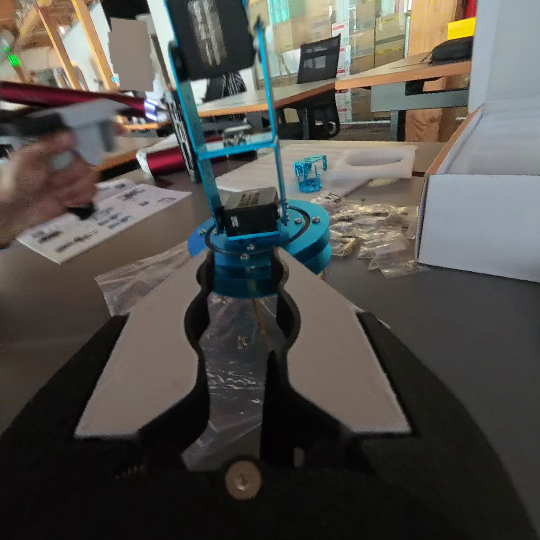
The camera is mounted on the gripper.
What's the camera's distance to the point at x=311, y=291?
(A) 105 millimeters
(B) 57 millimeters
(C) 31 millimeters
A

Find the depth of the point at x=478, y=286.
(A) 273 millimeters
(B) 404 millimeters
A

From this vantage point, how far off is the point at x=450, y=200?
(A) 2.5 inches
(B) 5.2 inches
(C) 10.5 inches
C

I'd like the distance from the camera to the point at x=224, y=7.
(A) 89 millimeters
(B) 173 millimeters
B

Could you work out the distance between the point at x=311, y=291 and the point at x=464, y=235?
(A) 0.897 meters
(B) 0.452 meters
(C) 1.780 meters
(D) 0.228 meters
D

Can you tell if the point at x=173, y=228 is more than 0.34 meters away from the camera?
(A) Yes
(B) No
A

